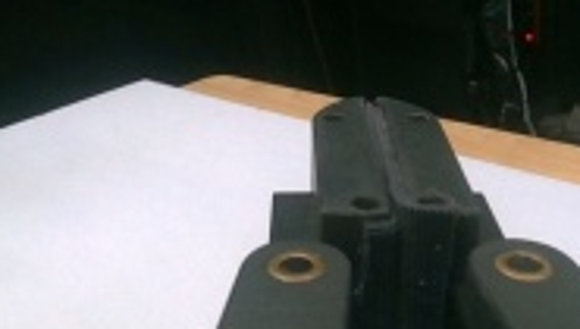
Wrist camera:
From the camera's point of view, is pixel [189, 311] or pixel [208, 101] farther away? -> Pixel [208, 101].
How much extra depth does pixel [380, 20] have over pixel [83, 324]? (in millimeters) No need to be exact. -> About 1354 mm.
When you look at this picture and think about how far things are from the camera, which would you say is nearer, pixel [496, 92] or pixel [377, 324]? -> Pixel [377, 324].
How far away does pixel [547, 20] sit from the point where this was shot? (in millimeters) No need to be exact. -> About 2163 mm.
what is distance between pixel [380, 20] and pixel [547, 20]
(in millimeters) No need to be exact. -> About 752 mm.
